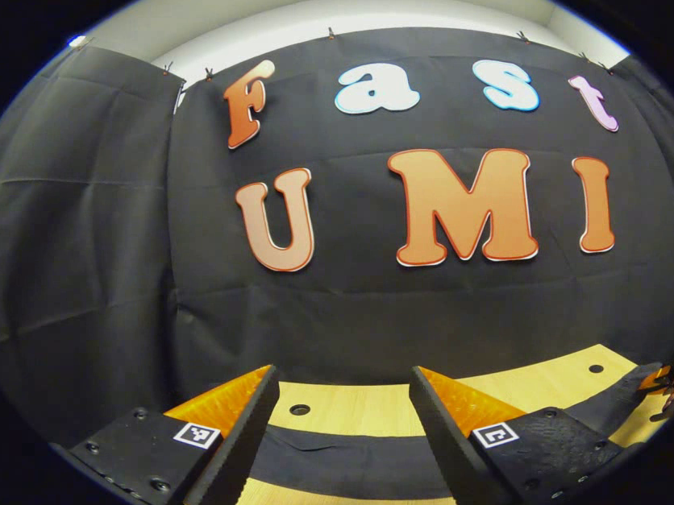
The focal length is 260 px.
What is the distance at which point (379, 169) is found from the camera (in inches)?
25.32

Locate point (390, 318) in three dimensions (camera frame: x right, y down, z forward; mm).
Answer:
(142, 198, 650)

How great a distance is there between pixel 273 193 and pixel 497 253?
0.663 m

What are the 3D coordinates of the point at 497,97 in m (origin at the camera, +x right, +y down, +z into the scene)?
(0.476, -0.542, 0.528)

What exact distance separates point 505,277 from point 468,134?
45.0 cm

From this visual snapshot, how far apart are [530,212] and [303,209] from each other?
0.630 meters

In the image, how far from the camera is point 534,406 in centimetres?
39.1

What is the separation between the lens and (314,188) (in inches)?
27.64

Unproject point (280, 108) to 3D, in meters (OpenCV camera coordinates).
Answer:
(-0.202, -0.578, 0.761)

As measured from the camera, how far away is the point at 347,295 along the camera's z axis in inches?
26.20

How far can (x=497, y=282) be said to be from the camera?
22.93 inches

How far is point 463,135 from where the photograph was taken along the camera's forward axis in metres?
0.574

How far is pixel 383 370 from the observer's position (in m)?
0.666

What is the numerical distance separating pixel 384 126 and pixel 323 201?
30.2 cm

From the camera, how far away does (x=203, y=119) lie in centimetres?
84.8

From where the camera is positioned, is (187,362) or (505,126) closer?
(505,126)

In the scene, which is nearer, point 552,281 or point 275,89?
point 552,281

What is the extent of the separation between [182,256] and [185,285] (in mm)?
122

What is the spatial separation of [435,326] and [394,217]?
0.350 meters

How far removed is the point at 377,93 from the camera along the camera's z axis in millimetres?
653
